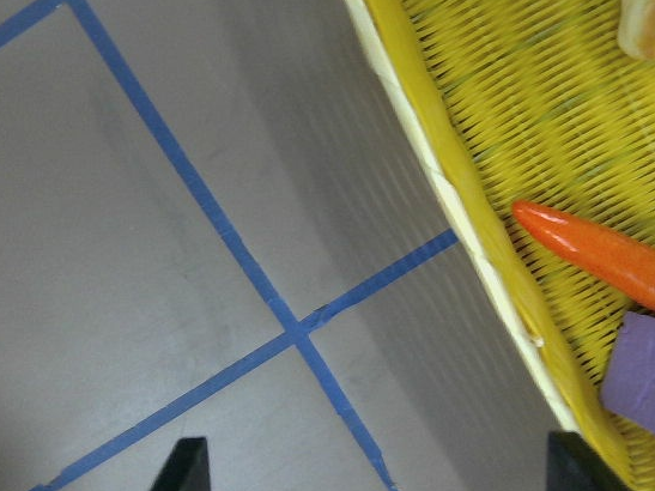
From the viewpoint of this photo, point <431, 207> is 34.1 cm away.
The depth of point <59, 35> is 31.0 cm.
The distance from the camera to point <574, 201> comes out to 33.9 cm.
The distance from the camera to point <283, 217> is 33.6 cm.
